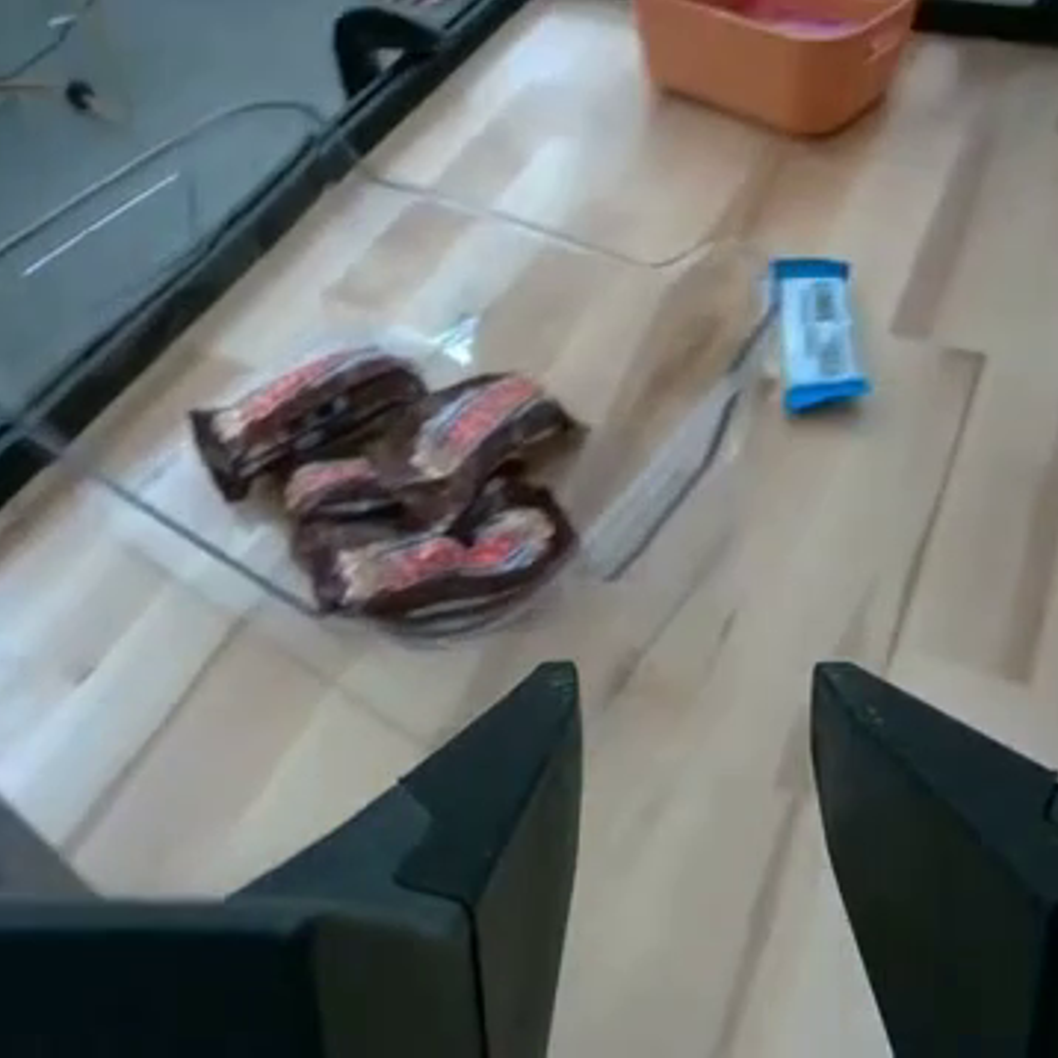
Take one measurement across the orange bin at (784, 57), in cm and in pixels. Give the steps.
Actual size ≈ 13.9 cm
Edge pixels: (648, 65), (896, 65)
Apparent size = 896 - 648 = 248 px
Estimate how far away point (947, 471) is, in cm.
37.1
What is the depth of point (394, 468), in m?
0.341
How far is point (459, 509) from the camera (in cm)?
33.7
